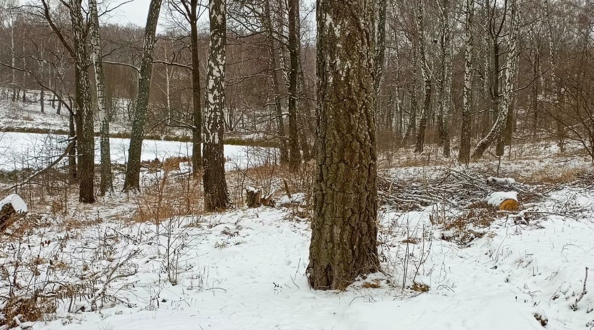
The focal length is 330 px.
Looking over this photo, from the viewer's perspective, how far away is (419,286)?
2941mm

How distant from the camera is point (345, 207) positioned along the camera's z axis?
2.85 meters

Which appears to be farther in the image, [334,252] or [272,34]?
[272,34]

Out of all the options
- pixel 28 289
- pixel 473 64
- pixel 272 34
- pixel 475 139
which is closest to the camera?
pixel 28 289

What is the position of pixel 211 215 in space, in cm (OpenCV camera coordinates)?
(-162, 95, 630)

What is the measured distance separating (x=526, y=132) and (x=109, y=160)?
21.4m

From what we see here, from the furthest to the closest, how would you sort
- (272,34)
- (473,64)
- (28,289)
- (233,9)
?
(473,64) > (272,34) > (233,9) > (28,289)

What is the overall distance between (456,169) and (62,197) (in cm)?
1087

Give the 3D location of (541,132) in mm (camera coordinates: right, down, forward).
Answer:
(10624, -1410, 14445)

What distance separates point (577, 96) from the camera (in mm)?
8180

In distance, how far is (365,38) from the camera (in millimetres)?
2789

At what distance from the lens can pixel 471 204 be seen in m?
5.73

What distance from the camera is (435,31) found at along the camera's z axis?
798 inches

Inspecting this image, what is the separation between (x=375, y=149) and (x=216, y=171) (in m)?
4.59

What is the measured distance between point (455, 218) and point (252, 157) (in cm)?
912

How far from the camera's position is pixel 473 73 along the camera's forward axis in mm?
26188

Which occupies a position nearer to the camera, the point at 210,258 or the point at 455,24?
the point at 210,258

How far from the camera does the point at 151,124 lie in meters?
14.1

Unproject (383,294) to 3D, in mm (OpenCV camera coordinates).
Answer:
(738, 1105, 2836)

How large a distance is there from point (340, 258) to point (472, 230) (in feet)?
7.64

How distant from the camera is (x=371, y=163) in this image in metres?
2.89

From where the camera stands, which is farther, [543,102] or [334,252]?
[543,102]

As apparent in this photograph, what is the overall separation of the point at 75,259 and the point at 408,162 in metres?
10.2
